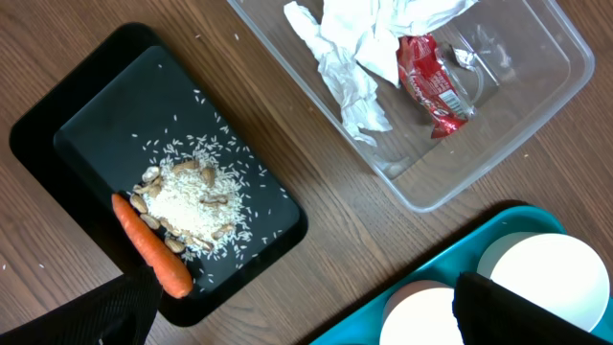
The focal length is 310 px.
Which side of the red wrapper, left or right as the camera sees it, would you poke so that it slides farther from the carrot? left
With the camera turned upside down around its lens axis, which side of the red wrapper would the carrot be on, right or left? right
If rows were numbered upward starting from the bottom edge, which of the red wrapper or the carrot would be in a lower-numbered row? the carrot
